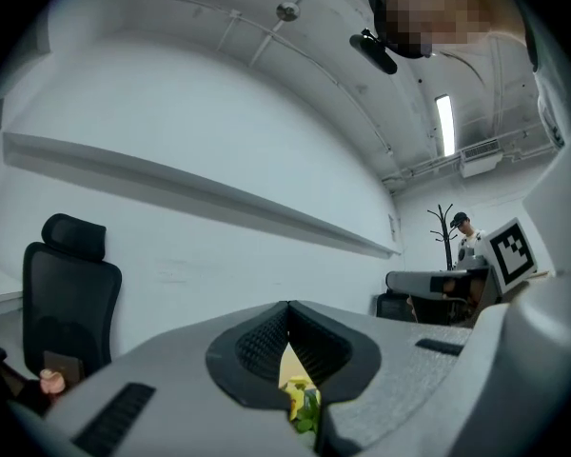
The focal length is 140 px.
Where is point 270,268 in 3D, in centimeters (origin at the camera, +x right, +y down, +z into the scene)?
(-9.9, 27.2, 94.1)

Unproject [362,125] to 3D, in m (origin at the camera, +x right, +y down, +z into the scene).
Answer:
(1.166, -1.580, 1.777)

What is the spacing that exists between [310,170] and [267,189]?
532 millimetres

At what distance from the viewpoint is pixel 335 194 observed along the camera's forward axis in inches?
53.55

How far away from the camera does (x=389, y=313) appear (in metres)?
0.913

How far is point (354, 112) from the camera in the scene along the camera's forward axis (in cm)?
161.1

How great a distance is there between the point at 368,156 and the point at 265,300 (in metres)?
2.906

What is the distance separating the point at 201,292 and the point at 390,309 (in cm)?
136.5

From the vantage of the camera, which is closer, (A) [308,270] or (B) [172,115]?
(B) [172,115]

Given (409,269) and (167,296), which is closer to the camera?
(167,296)

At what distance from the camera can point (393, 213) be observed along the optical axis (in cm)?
295.9

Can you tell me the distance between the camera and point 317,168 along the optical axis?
4.173ft

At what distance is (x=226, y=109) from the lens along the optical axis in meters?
0.791

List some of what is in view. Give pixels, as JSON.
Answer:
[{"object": "flower", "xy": [301, 400]}]

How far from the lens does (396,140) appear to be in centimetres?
204.9

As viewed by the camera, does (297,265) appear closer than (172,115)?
No

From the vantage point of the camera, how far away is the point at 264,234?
0.961 m

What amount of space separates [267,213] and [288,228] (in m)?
0.208
